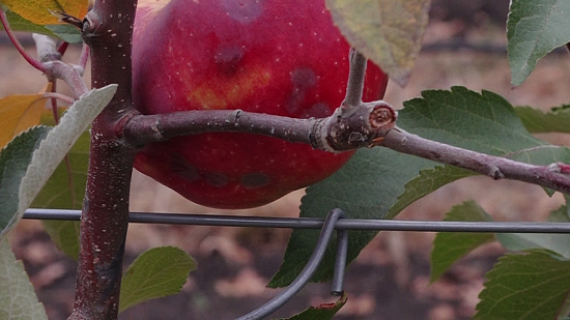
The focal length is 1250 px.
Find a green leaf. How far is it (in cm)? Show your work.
Pixel: (399, 170)
Endpoints: (271, 282), (513, 110)
Span in the image = sqrt((513 - 271)**2 + (282 - 110)**2) = 297 px
True span ~ 9.0 cm
Distance from the camera = focal length * true span / span in the image = 1250 * 9.0 / 297 = 37.9 cm
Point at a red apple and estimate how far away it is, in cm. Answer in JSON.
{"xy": [241, 61], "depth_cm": 32.3}
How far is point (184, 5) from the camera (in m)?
0.332
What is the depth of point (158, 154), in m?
0.344
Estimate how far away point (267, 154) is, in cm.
33.0
